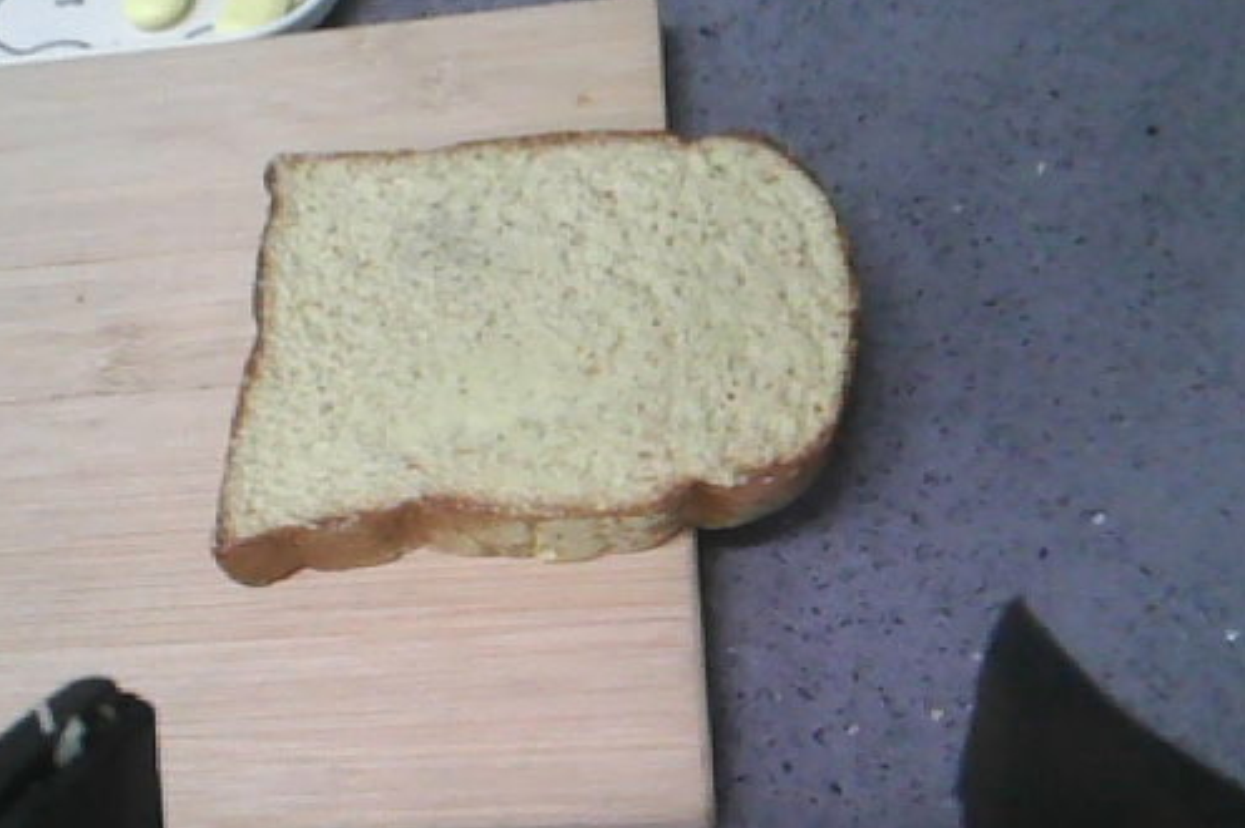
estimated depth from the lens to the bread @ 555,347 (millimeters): 279
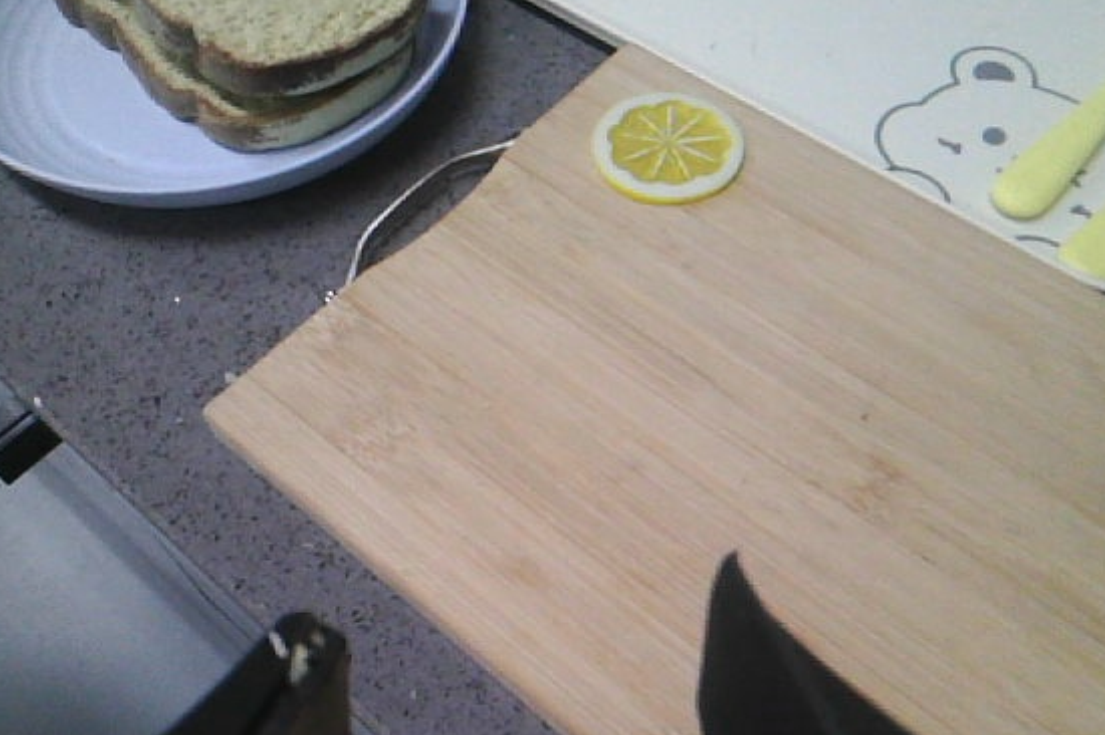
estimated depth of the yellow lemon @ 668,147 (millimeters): 385
